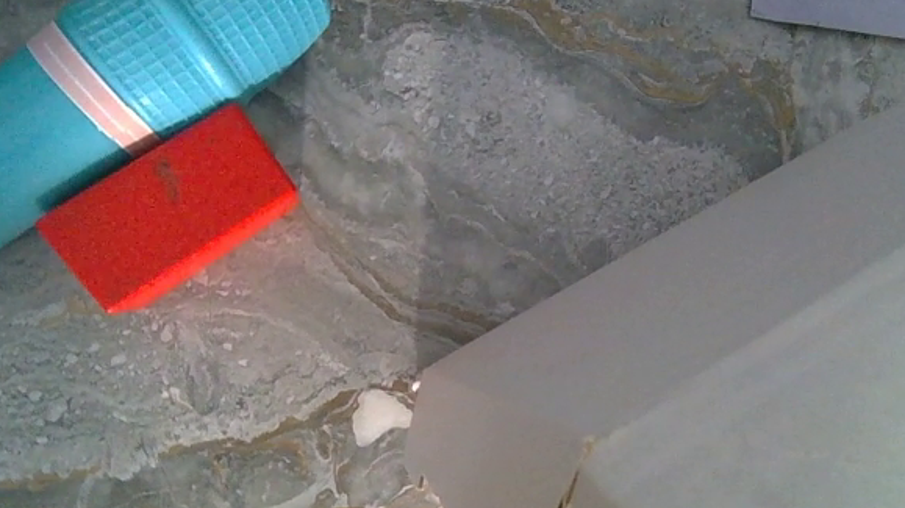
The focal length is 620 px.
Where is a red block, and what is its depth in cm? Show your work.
Location: (169, 214)
Endpoints: (74, 272), (269, 151)
Size in the image = sqrt((269 - 74)^2 + (272 - 151)^2) = 229 px
Real size: about 5.9 cm
Depth = focal length * real size / size in the image = 620 * 5.9 / 229 = 16.0 cm
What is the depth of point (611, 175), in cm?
22.9
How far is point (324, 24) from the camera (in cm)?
17.6
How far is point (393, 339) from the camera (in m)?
0.21
